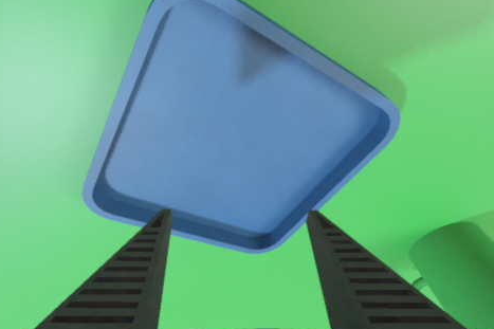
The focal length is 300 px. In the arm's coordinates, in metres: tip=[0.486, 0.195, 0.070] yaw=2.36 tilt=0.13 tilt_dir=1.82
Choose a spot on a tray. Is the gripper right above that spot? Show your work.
Tray: pixel (231, 124)
Where the gripper would land: (221, 125)
Offset right in the picture ≈ 0.007 m
Offset up in the picture ≈ 0.001 m
Picture right, in the arm's axes = (cos(yaw), sin(yaw)) = (cos(2.36), sin(2.36)) = (-0.710, 0.704)
Picture up, in the arm's axes = (-sin(yaw), cos(yaw)) = (-0.704, -0.710)
Move = offset right × picture right + offset up × picture up = 0.007 × (-0.710, 0.704) + 0.001 × (-0.704, -0.710) = (-0.006, 0.004) m
Goal = tip + move = (0.486, 0.195) + (-0.006, 0.004) = (0.480, 0.199) m
Distance to move = √((-0.006)² + 0.004²) = 0.007 m
Lined up (within 0.02 m)? 0.007 < 0.02, so yes
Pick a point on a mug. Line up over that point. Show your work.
Mug: pixel (459, 274)
Where the gripper would land: (221, 125)
Offset right in the picture ≈ 0.222 m
Offset up in the picture ≈ -0.146 m
Picture right, in the arm's axes = (cos(yaw), sin(yaw)) = (cos(2.36), sin(2.36)) = (-0.710, 0.704)
Picture up, in the arm's axes = (-sin(yaw), cos(yaw)) = (-0.704, -0.710)
Move = offset right × picture right + offset up × picture up = 0.222 × (-0.710, 0.704) + (-0.146) × (-0.704, -0.710) = (-0.055, 0.260) m
Goal = tip + move = (0.486, 0.195) + (-0.055, 0.260) = (0.431, 0.455) m
Distance to move = √((-0.055)² + 0.260²) = 0.266 m
Lined up before the move (within 0.02 m)? 0.266 ≥ 0.02, so no
